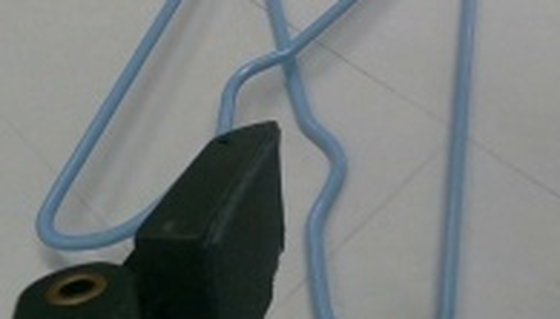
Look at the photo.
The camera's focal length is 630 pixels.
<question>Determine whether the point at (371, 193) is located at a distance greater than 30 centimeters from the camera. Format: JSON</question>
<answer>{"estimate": false}</answer>
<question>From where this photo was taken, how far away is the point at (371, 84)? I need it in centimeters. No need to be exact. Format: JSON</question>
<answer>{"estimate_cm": 21}</answer>
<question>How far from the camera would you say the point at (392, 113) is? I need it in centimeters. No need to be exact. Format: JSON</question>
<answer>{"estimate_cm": 20}</answer>
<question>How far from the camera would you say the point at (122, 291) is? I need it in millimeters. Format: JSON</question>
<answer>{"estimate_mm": 70}</answer>
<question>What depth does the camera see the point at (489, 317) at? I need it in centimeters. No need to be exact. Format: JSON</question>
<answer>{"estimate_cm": 15}</answer>
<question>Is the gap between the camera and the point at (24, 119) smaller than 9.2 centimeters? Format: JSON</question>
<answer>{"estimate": false}</answer>
